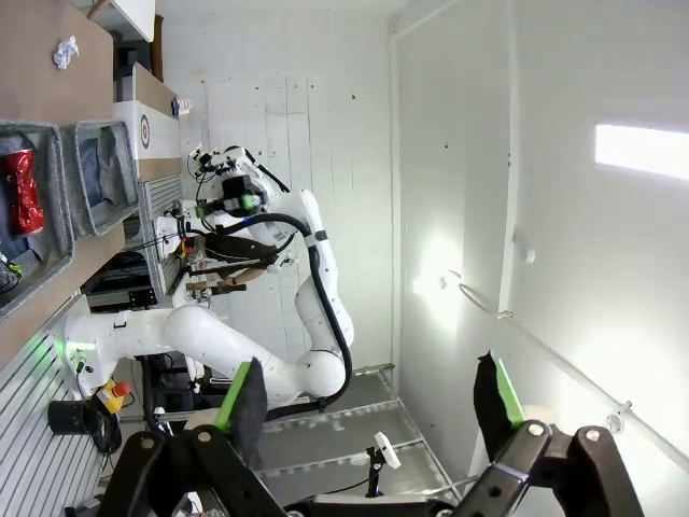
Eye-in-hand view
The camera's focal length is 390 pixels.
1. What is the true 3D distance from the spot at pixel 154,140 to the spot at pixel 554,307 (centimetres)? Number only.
246.4
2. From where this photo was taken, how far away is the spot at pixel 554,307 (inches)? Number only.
81.7
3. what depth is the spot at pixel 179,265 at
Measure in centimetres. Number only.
233.0
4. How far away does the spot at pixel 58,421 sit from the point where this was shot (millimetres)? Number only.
619
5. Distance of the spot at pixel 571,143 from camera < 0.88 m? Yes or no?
No.
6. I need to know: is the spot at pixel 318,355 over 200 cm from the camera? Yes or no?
No.
